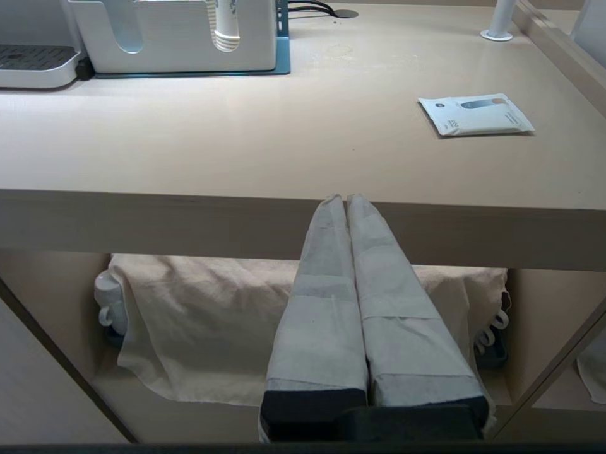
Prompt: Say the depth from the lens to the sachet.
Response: ~53.1 centimeters.

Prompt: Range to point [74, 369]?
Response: ~74.6 centimeters.

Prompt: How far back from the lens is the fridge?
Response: Not in this picture.

